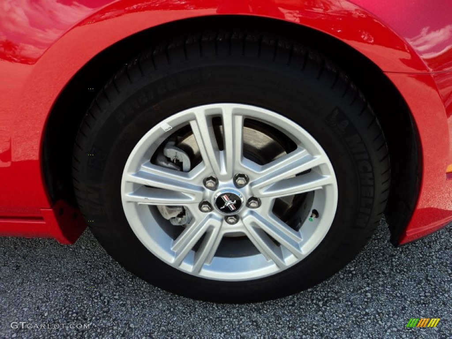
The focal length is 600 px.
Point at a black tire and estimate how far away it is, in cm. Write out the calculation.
Position in the image: (238, 84)
Endpoints: (77, 136), (387, 158)
Size in pixels = √((387 - 77)² + (158 - 136)²) = 311 px
Actual size ≈ 63.0 cm
Distance from the camera = focal length · actual size / size in pixels = 600 · 63.0 / 311 = 121.5 cm
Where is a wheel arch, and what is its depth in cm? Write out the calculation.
Position in the image: (293, 32)
Endpoints: (60, 94), (410, 113)
Size in pixels = √((410 - 60)² + (113 - 94)²) = 351 px
Actual size ≈ 75.4 cm
Distance from the camera = focal length · actual size / size in pixels = 600 · 75.4 / 351 = 128.9 cm
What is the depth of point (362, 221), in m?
1.308
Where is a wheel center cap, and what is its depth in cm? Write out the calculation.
Position in the image: (228, 201)
Endpoints: (214, 200), (243, 202)
Size in pixels = √((243 - 214)² + (202 - 200)²) = 29 px
Actual size ≈ 6.2 cm
Distance from the camera = focal length · actual size / size in pixels = 600 · 6.2 / 29 = 128.3 cm
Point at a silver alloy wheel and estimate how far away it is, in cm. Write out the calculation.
Position in the image: (224, 168)
Endpoints: (121, 192), (336, 199)
Size in pixels = √((336 - 121)² + (199 - 192)²) = 215 px
Actual size ≈ 47.0 cm
Distance from the camera = focal length · actual size / size in pixels = 600 · 47.0 / 215 = 131.2 cm
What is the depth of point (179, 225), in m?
1.442
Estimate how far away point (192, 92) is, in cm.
120.0
